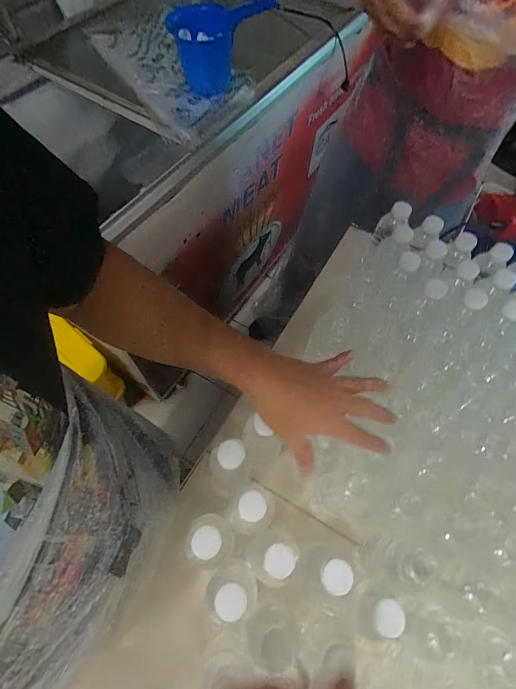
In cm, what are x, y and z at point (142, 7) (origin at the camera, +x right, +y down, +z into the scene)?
(-33.8, -98.9, 103.0)

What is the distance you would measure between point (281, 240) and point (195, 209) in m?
0.680

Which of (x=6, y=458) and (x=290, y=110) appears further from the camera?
(x=290, y=110)

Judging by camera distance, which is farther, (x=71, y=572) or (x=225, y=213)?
(x=225, y=213)

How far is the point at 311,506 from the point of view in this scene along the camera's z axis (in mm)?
526

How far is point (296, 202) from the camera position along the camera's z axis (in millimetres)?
1374

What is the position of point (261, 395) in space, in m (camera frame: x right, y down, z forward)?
(0.004, 0.052, 0.360)

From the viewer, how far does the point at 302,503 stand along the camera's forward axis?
0.530 metres

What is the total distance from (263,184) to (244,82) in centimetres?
29.9

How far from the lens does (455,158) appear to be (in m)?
0.676

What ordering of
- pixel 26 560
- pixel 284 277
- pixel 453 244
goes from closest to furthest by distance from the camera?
pixel 26 560, pixel 453 244, pixel 284 277

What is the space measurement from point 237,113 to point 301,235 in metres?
0.684

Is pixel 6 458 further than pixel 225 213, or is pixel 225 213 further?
pixel 225 213

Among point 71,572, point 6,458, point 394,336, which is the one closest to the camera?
point 6,458

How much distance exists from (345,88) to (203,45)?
0.583m

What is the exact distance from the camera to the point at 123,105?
2.894ft

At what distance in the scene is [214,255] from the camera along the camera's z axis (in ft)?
3.826

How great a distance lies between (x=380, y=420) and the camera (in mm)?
398

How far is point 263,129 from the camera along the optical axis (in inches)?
37.95

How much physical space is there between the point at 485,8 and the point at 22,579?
2.862 ft

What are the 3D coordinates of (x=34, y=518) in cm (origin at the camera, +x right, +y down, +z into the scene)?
(-14.5, 11.3, 23.0)

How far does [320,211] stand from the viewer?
1349 mm

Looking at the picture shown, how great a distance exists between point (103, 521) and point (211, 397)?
49.87 inches
